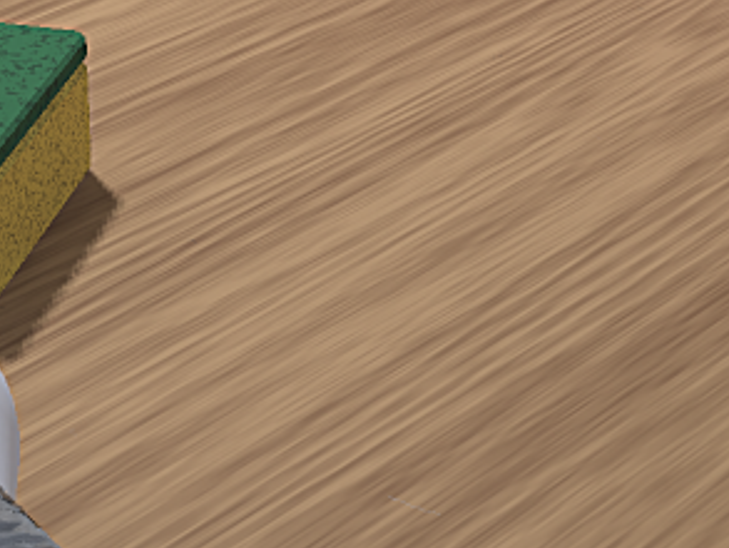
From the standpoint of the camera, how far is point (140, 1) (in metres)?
0.659

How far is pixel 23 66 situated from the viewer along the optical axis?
1.769 feet

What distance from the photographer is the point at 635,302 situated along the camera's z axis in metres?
0.522

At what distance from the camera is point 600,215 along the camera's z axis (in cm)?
55.7
